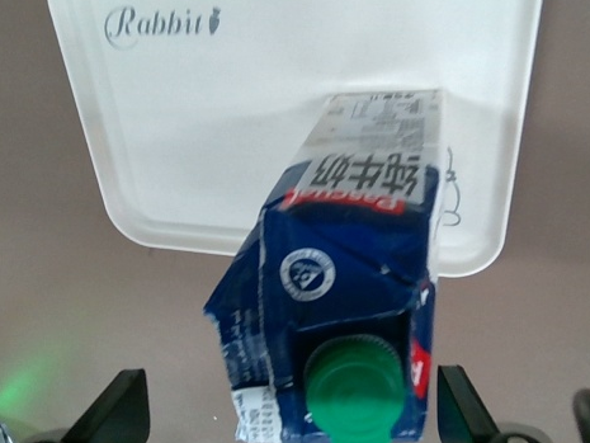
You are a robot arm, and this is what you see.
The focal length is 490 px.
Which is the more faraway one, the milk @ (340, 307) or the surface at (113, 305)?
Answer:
surface at (113, 305)
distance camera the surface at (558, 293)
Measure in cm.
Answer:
34.5
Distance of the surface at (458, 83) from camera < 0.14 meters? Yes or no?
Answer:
no
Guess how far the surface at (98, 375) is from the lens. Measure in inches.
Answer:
21.5
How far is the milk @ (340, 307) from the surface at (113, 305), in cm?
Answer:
38.1
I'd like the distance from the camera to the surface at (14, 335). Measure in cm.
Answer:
55.2
